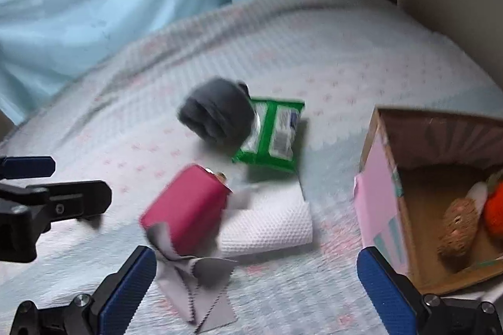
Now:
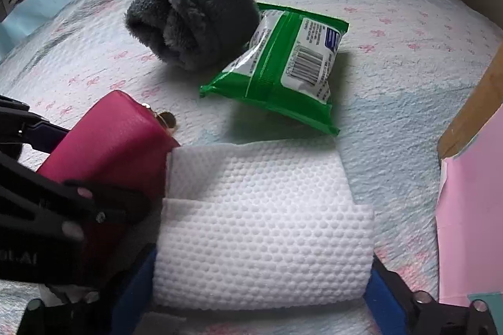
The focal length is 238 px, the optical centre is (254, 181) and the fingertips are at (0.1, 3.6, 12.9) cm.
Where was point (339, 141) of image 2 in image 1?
[300, 175]
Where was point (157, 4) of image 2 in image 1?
[200, 111]
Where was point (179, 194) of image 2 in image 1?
[229, 208]
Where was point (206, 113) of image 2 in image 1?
[233, 168]
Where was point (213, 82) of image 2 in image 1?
[237, 156]
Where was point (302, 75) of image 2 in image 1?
[279, 147]
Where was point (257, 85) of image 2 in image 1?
[258, 156]
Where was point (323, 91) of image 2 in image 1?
[289, 153]
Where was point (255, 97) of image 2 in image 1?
[258, 162]
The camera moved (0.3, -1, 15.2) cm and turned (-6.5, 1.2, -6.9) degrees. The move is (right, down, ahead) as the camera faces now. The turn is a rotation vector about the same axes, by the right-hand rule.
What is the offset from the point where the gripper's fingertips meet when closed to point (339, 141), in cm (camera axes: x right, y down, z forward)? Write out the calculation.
In image 1: (300, 175)
Lens distortion: small
With the camera's turn undone = (300, 175) rotated by (6.5, -1.2, 6.9) degrees = (297, 153)
Parallax in x = 297 − 339 = -42 px
Pixels from centre = 297 − 254 = 43 px
Depth = (focal length × move right − pixels from centre × move ahead) ÷ parallax = (238 × 0.3 − 43 × 15.2) ÷ (-42) = (71.4 − 653.6) ÷ (-42) = -582.2 ÷ (-42) = 13.9 cm
Right of the camera ≈ 5.3 cm
Down from the camera ≈ -2.5 cm
Offset = (right, down, depth) − fingertips = (5.3, -2.5, 13.9) − (0.1, 3.6, 12.9) = (5.2, -6.1, 1.0) cm
Between the fingers? no
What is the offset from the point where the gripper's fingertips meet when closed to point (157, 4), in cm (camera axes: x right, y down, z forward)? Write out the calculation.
In image 1: (200, 111)
Lens distortion: too large to triangulate
Depth ≈ 11.1 cm
Right of the camera ≈ -6.2 cm
Down from the camera ≈ -11.4 cm
Offset = (right, down, depth) − fingertips = (-6.2, -11.4, 11.1) − (0.1, 3.6, 12.9) = (-6.3, -15.0, -1.8) cm
Between the fingers? no
